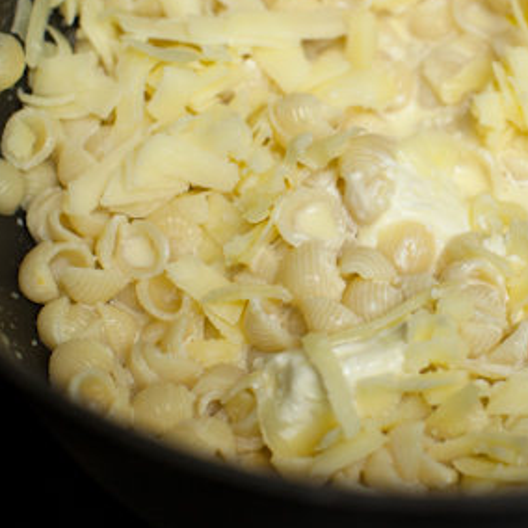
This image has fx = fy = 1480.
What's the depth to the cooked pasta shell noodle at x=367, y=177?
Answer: 33 centimeters
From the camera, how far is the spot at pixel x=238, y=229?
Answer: 33 centimeters
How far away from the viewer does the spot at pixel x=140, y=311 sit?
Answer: 33 centimeters
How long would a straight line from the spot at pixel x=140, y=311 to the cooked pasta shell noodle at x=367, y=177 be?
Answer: 6 centimeters
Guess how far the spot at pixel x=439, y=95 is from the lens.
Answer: 36 centimeters
